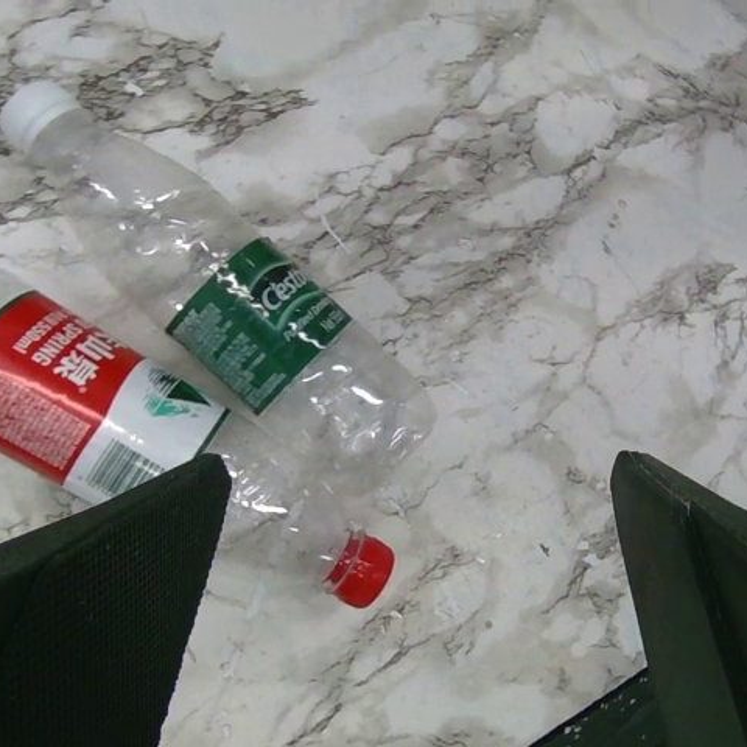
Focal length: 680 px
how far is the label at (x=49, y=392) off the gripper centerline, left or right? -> Left by 14.2 centimetres
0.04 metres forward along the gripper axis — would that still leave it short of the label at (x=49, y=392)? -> Yes
